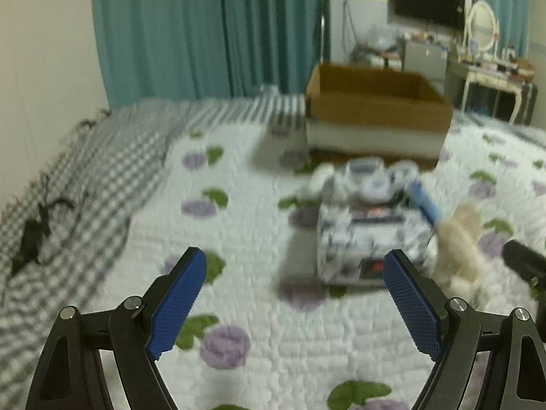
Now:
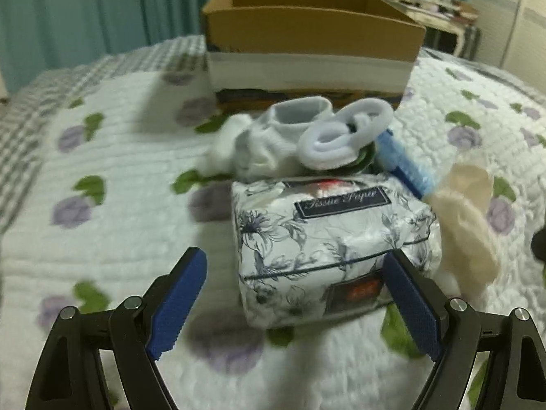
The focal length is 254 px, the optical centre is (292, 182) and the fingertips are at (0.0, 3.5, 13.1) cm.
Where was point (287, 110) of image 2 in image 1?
[357, 165]
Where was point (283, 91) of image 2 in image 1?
[355, 151]
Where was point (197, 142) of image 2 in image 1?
[295, 179]
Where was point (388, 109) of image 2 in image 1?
[413, 167]
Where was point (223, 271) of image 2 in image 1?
[307, 254]
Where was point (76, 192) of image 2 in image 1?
[203, 197]
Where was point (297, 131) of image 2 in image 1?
[361, 179]
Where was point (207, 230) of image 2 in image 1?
[299, 231]
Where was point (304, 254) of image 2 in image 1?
[351, 242]
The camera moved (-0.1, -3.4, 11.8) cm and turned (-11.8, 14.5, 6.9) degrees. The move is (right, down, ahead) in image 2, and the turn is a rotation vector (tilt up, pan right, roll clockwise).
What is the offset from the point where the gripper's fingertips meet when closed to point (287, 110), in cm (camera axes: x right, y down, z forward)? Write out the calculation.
Match in image 1: (357, 165)
Lens distortion: small
Corrected for the turn = (357, 165) rotated by (11.8, -14.5, -6.9) degrees = (287, 108)
Disparity in y = 108 - 110 = -2 px, too small to triangulate
Depth by eye ≈ 17.5 cm
Right of the camera = (x - centre x) * depth / focal length = (287 - 292) * 17.5 / 254 = -0.3 cm
Down from the camera = (y - centre y) * depth / focal length = (110 - 182) * 17.5 / 254 = -5.0 cm
Offset = (right, down, depth) - fingertips = (-0.3, -5.0, 17.5) - (0.0, 3.5, 13.1) = (-0.3, -8.5, 4.4) cm
Between the fingers? no
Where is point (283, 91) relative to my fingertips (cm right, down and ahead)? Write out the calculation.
Match in image 1: (355, 151)
Lens distortion: small
Corrected for the turn = (355, 151) rotated by (11.8, -14.5, -6.9) degrees = (283, 94)
Disparity in y = 94 - 91 = 3 px, too small to triangulate
Depth by eye ≈ 24.1 cm
Right of the camera ≈ -0.9 cm
Down from the camera ≈ -9.1 cm
Offset = (right, down, depth) - fingertips = (-0.9, -9.1, 24.1) - (0.0, 3.5, 13.1) = (-0.9, -12.6, 11.0) cm
Between the fingers? no
